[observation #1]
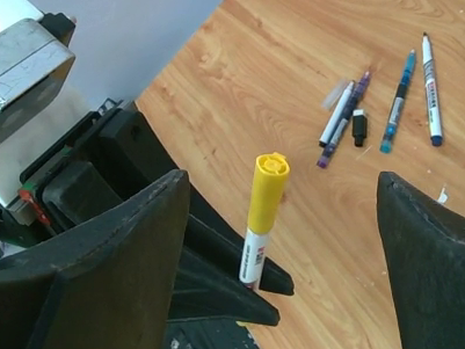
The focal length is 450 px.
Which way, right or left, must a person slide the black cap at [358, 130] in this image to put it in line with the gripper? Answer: Left
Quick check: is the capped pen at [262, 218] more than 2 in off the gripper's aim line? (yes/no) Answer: No
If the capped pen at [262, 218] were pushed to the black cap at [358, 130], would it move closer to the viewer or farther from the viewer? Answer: Farther
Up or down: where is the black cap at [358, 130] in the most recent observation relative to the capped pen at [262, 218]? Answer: Up
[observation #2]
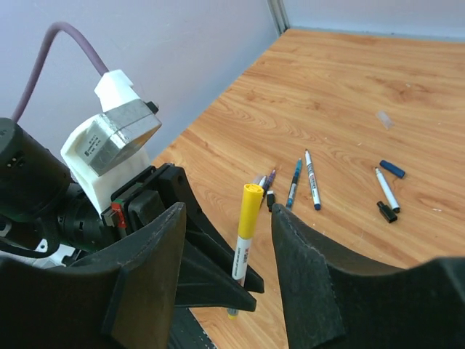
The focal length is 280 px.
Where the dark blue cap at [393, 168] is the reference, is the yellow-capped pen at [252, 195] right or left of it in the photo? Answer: Left
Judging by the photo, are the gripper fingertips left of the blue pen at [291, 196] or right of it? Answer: Left
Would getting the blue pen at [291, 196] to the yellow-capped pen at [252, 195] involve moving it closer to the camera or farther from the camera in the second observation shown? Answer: Closer
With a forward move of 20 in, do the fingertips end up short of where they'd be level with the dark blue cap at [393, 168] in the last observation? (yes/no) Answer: No
